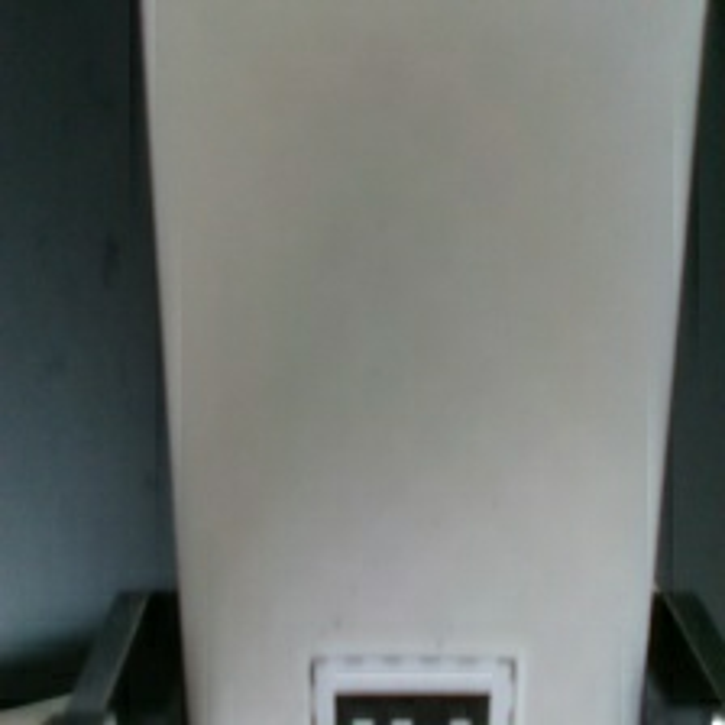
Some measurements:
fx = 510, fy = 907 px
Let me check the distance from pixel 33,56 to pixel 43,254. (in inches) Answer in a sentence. The segment joining pixel 33,56 and pixel 43,254 has a length of 1.9 inches.
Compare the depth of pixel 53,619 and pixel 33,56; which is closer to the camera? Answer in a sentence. Of pixel 53,619 and pixel 33,56, the one in front from the camera's view is pixel 33,56.
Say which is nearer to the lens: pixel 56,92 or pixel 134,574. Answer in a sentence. Out of pixel 56,92 and pixel 134,574, closest to the camera is pixel 56,92.
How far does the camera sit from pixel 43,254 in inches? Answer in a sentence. Looking through the camera, pixel 43,254 is about 9.1 inches away.
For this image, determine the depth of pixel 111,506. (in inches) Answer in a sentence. The camera sees pixel 111,506 at a depth of 9.9 inches.
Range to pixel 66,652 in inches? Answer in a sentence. The estimated depth of pixel 66,652 from the camera is 10.3 inches.
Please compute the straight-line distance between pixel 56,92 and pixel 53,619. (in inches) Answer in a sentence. From pixel 56,92 to pixel 53,619 it is 5.7 inches.
